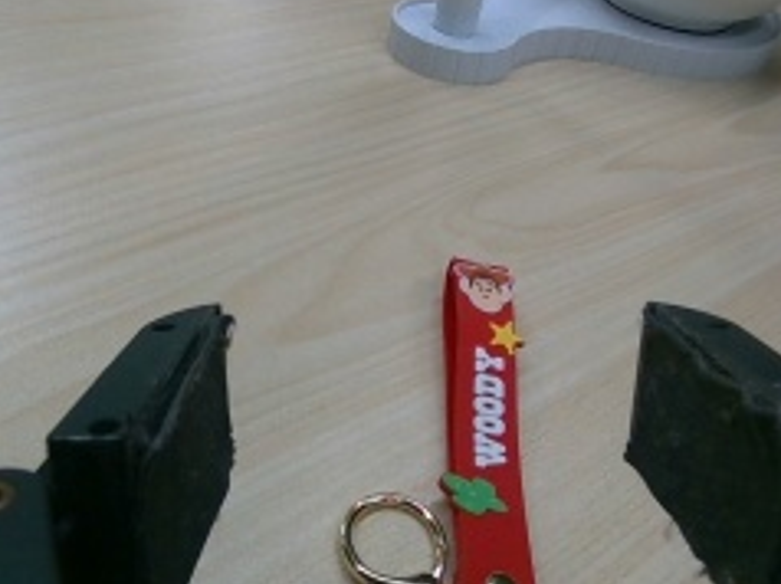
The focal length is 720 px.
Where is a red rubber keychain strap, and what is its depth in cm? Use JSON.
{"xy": [497, 579], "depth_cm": 14.4}
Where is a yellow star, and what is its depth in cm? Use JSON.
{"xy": [506, 336], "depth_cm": 18.8}
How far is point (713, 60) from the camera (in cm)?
34.7
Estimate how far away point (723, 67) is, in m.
0.352
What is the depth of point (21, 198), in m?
0.214
